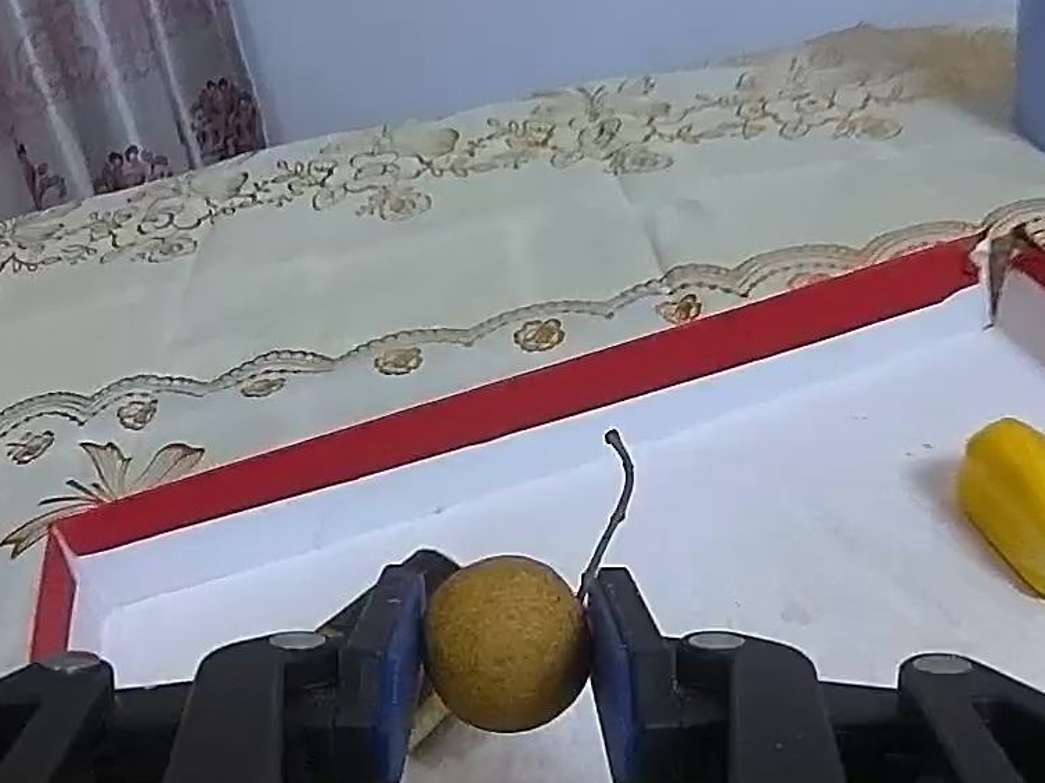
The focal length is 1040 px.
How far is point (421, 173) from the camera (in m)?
0.531
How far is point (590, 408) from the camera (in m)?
0.309
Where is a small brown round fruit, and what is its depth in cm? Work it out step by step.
Location: (501, 637)
Edges: (482, 561), (530, 728)
Size in the image = √((530 − 482)² + (728 − 561)²) = 174 px
Physical size ≈ 2.3 cm
Distance from the camera = focal length × physical size / size in the image = 1040 × 2.3 / 174 = 13.7 cm
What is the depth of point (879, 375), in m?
0.323
